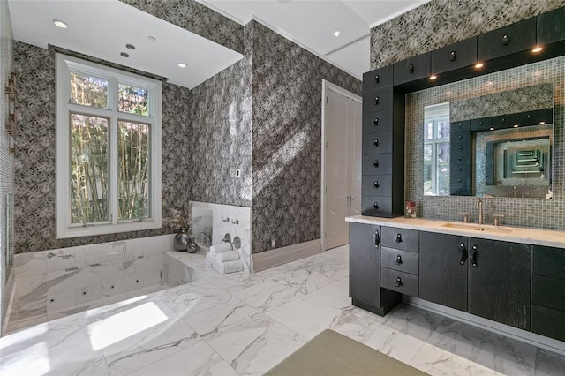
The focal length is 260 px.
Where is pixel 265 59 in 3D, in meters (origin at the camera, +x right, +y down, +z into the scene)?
(-0.25, -1.85, 3.67)

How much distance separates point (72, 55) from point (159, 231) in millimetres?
2976

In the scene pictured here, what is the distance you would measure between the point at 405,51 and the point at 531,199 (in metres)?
1.84

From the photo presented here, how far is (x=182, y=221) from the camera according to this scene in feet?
15.8

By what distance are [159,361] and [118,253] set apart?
2.92 m

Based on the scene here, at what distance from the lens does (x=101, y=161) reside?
4.07 meters

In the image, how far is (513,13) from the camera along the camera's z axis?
2.15 meters

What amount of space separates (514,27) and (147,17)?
11.4ft

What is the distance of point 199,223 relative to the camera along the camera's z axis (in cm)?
491

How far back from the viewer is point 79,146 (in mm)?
3865

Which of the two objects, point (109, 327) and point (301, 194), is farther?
point (301, 194)

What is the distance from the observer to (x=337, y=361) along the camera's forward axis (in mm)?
1256

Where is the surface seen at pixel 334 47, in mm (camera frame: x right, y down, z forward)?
(826, -2252, 4078)

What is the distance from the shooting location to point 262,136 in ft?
12.0

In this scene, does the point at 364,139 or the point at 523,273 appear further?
the point at 364,139

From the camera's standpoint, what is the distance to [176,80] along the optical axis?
15.3 ft

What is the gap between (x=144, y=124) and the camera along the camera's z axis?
4531 mm

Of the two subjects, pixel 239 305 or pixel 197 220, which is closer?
pixel 239 305

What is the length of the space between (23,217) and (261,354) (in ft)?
11.9

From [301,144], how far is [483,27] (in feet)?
8.33

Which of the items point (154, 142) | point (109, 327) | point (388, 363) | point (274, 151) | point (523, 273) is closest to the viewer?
point (388, 363)

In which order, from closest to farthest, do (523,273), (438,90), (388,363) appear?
(388,363), (523,273), (438,90)

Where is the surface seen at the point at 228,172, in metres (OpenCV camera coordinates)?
(-0.87, -0.25, 4.07)
